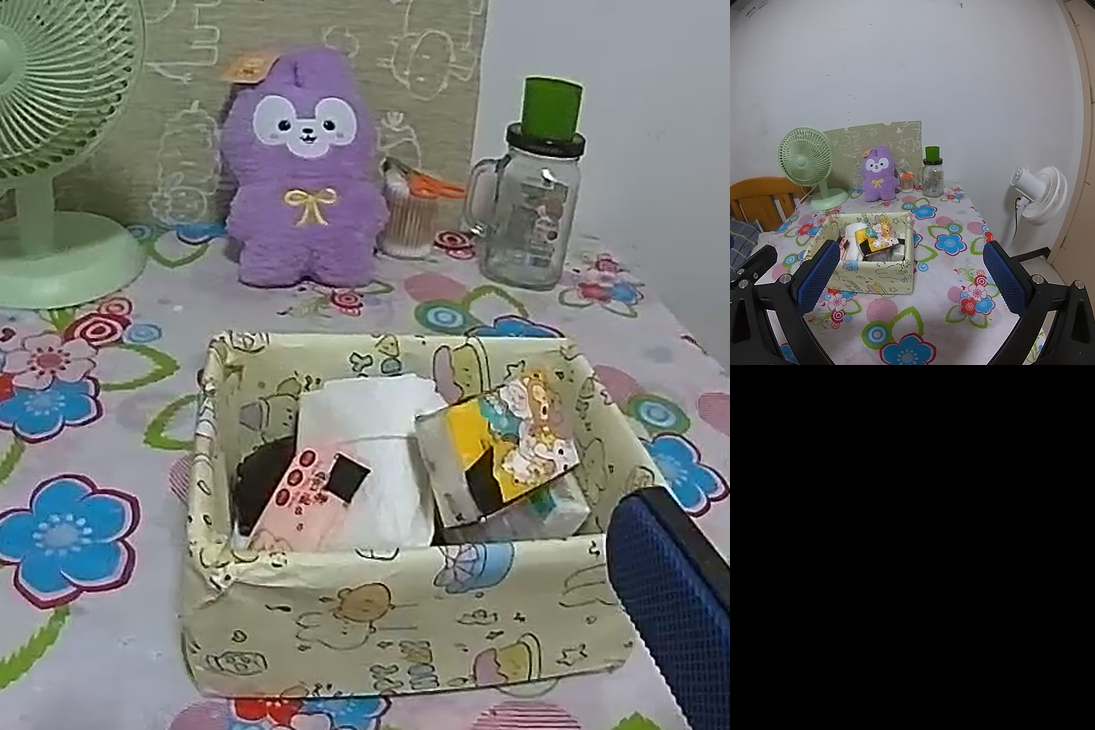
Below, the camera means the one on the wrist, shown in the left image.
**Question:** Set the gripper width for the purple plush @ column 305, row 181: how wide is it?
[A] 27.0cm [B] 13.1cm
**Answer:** [B] 13.1cm

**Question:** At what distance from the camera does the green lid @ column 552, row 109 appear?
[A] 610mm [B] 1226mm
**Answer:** [A] 610mm

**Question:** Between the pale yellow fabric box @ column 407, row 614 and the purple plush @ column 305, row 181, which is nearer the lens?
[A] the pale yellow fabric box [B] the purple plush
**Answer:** [A] the pale yellow fabric box

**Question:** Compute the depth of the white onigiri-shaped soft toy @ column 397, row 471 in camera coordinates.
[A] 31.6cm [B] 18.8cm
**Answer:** [A] 31.6cm

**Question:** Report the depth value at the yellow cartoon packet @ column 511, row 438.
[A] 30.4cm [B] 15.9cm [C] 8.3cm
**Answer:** [A] 30.4cm

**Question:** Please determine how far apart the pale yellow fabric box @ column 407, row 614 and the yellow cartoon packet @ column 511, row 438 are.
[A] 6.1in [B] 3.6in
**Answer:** [B] 3.6in

